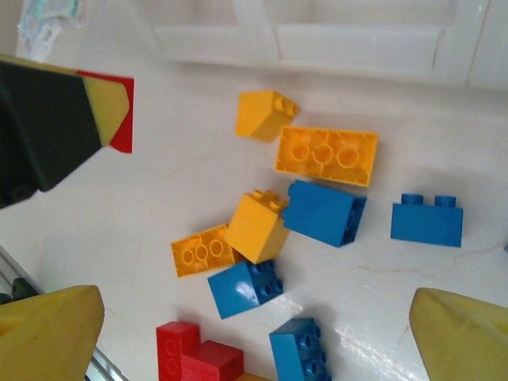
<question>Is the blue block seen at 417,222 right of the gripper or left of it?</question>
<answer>Right, no doubt.</answer>
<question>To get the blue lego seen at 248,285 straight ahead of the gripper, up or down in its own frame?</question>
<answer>Move down.</answer>
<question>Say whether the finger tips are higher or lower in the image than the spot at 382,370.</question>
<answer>The finger tips are higher in the image.</answer>
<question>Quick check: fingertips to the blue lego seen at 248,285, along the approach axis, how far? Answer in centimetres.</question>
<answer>Around 9.3 cm forward.</answer>
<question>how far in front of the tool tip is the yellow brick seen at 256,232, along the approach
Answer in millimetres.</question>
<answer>About 107 mm.</answer>
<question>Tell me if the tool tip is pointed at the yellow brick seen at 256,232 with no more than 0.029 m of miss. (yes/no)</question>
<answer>No</answer>
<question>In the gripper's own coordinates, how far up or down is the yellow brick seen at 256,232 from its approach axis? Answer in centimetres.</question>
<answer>Move the gripper 4.8 cm down.</answer>
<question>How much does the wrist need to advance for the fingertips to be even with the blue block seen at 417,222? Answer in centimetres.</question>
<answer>I'd say 6.6 cm.</answer>
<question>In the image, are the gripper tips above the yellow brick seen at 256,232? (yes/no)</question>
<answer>No.</answer>
